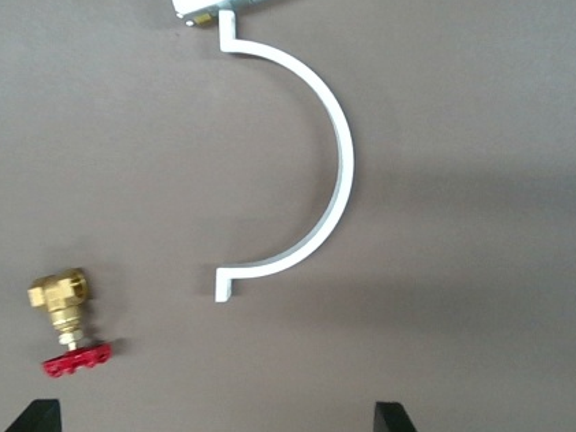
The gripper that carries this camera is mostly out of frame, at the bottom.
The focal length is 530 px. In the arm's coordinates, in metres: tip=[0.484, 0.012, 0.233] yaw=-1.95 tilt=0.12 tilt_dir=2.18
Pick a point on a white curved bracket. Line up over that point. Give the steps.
White curved bracket: at (244, 271)
Where the gripper would land: (256, 257)
Offset right in the picture ≈ -0.007 m
Offset up in the picture ≈ -0.006 m
Picture right, in the arm's axes = (cos(yaw), sin(yaw)) = (cos(-1.95), sin(-1.95)) = (-0.370, -0.929)
Picture up, in the arm's axes = (-sin(yaw), cos(yaw)) = (0.929, -0.370)
Move = offset right · picture right + offset up · picture up = -0.007 · (-0.370, -0.929) + (-0.006) · (0.929, -0.370) = (-0.003, 0.009) m
New position = tip + move = (0.484, 0.012) + (-0.003, 0.009) = (0.481, 0.021) m
Distance to move = √((-0.003)² + 0.009²) = 0.009 m
Lined up before moving (within 0.02 m)? 0.009 < 0.02, so yes
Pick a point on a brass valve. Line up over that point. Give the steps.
Brass valve: at (59, 293)
Where the gripper would land: (256, 257)
Offset right in the picture ≈ -0.145 m
Offset up in the picture ≈ -0.023 m
Picture right, in the arm's axes = (cos(yaw), sin(yaw)) = (cos(-1.95), sin(-1.95)) = (-0.370, -0.929)
Picture up, in the arm's axes = (-sin(yaw), cos(yaw)) = (0.929, -0.370)
Move = offset right · picture right + offset up · picture up = -0.145 · (-0.370, -0.929) + (-0.023) · (0.929, -0.370) = (0.032, 0.143) m
New position = tip + move = (0.484, 0.012) + (0.032, 0.143) = (0.516, 0.155) m
Distance to move = √(0.032² + 0.143²) = 0.147 m
Lined up before moving (within 0.02 m)? 0.147 ≥ 0.02, so no
